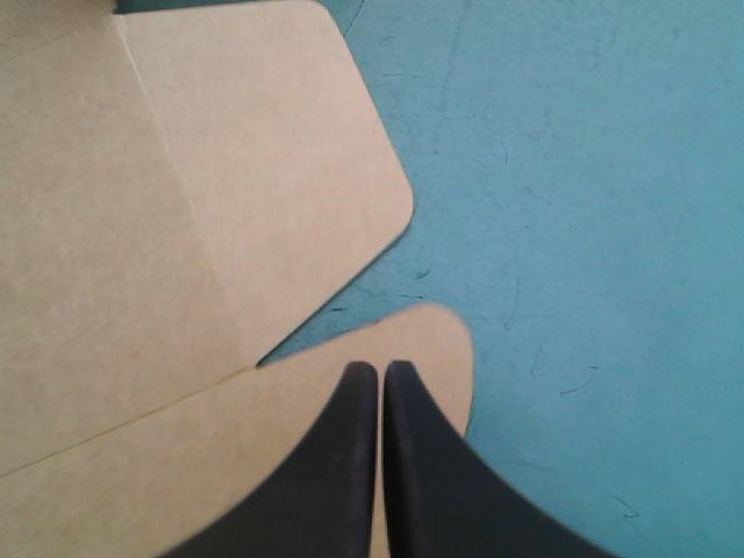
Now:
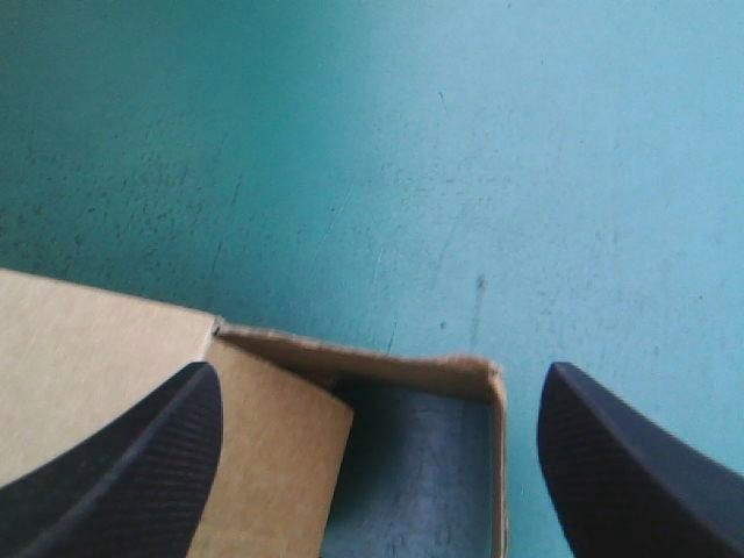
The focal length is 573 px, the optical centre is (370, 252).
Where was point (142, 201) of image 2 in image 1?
out of view
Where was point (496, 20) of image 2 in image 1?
out of view
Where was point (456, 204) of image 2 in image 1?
out of view
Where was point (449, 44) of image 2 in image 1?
out of view
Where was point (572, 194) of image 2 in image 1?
out of view
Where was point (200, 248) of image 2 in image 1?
out of view
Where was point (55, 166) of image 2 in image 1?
out of view
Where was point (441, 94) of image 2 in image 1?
out of view
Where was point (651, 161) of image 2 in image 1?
out of view
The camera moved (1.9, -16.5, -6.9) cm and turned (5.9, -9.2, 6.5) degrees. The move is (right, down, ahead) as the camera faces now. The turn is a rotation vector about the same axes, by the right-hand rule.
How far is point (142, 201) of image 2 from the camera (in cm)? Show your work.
Same point in image 1: out of view, so can't triangulate
Estimated depth ~ 45.0 cm
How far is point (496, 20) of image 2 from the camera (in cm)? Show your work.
Same point in image 1: out of view, so can't triangulate
Estimated depth ~ 44.1 cm
